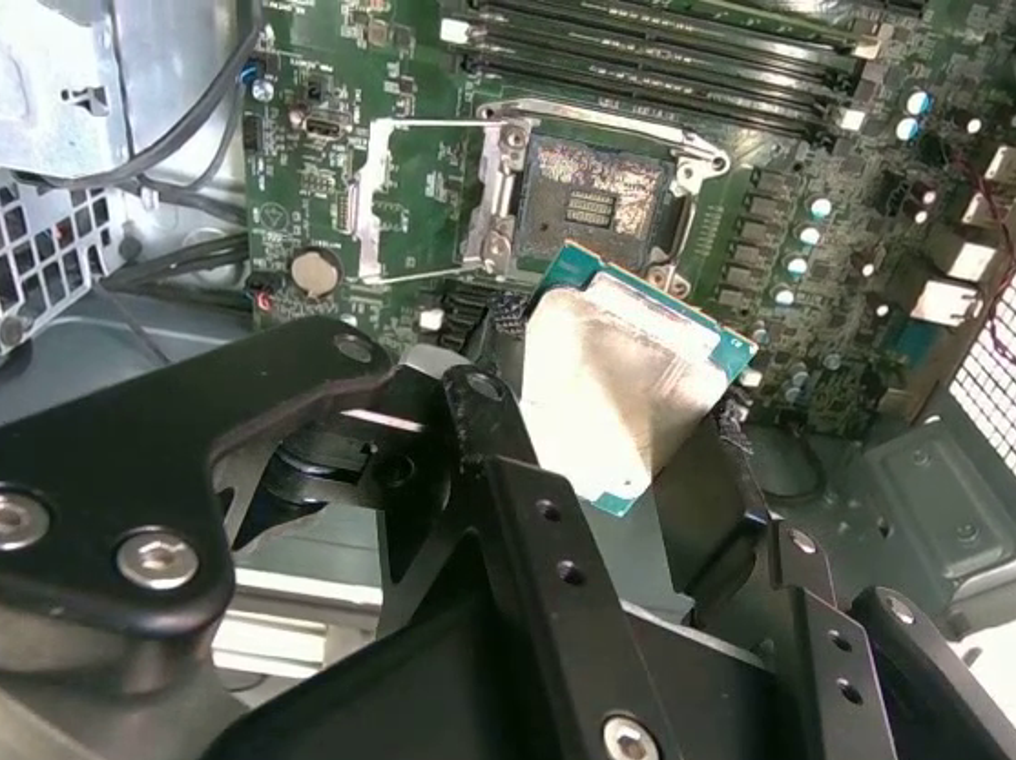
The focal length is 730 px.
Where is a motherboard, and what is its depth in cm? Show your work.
Pixel: (756, 155)
Opposite edges: (250, 217), (991, 217)
Size in the image = 991 - 250 = 741 px
Actual size ~ 30.5 cm
Distance from the camera = focal length * actual size / size in the image = 730 * 30.5 / 741 = 30.0 cm
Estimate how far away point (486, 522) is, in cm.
8.6
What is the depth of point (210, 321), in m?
0.34
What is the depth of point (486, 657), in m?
0.07
